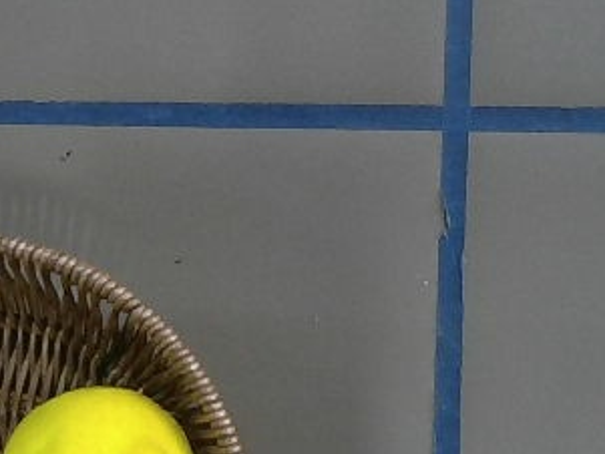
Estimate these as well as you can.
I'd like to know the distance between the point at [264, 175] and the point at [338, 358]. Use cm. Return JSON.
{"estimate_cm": 8}
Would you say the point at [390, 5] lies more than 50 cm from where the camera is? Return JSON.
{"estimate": false}
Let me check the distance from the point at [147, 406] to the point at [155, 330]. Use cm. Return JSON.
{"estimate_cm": 3}
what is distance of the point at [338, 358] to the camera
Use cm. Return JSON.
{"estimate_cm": 37}
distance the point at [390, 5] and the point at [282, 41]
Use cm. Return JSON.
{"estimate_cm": 5}
